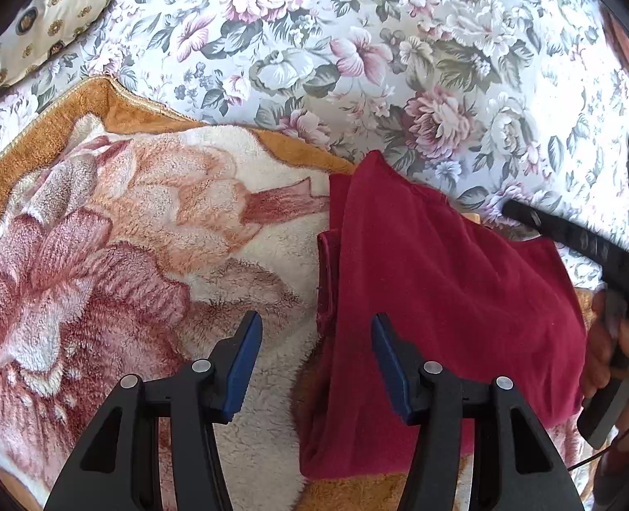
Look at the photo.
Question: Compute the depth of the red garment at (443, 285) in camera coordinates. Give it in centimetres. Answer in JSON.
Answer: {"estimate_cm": 16.6}

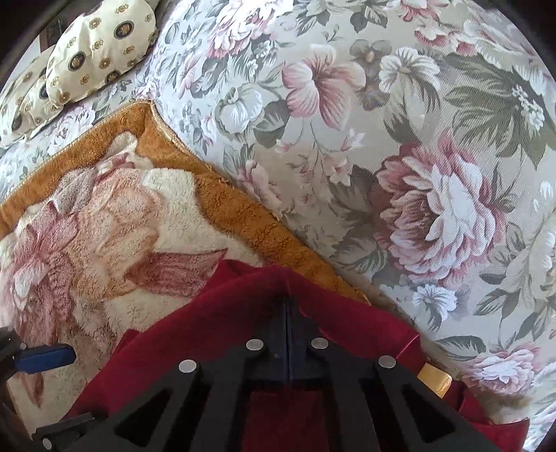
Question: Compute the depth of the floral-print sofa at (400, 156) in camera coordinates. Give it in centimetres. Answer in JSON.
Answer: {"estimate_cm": 9.8}

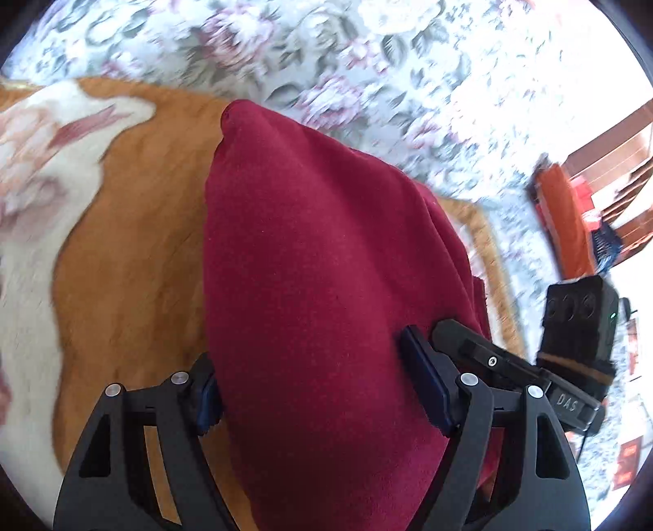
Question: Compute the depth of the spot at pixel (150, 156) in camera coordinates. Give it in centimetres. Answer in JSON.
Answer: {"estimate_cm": 17.8}

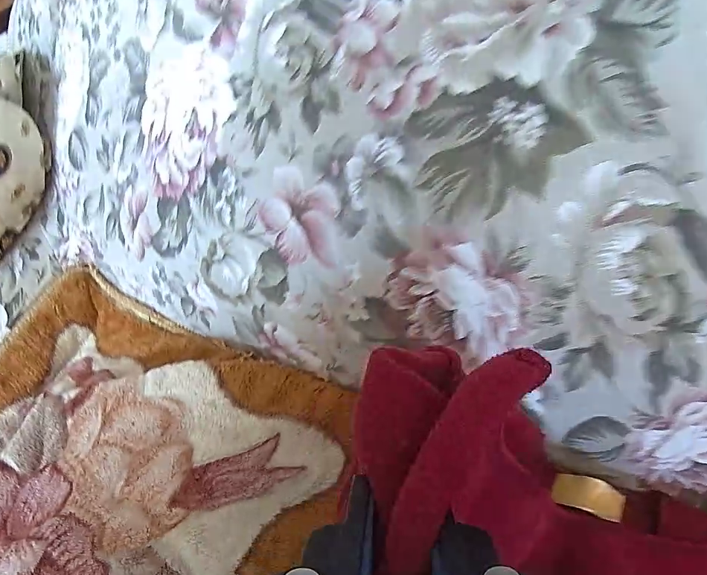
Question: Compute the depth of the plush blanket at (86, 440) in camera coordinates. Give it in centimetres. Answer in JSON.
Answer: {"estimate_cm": 33.5}

